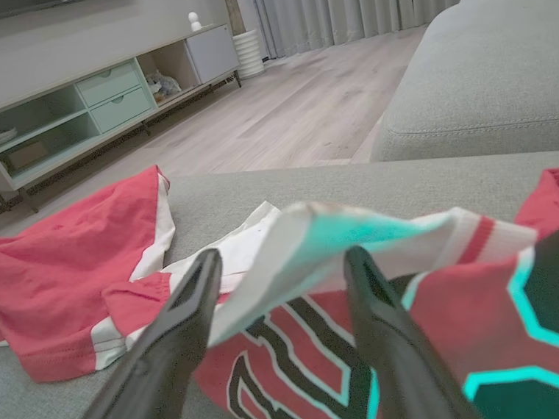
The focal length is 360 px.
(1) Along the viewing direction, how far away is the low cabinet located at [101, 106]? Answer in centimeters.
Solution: I'd estimate 202.7cm.
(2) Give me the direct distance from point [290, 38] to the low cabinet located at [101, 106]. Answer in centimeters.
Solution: Close to 228.4cm.
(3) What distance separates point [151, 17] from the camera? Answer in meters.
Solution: It's roughly 2.691m from the lens.
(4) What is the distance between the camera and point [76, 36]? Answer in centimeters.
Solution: Approximately 225.0cm.
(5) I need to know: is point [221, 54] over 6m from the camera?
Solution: No
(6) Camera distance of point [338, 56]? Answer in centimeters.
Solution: I'd say 292.8cm.
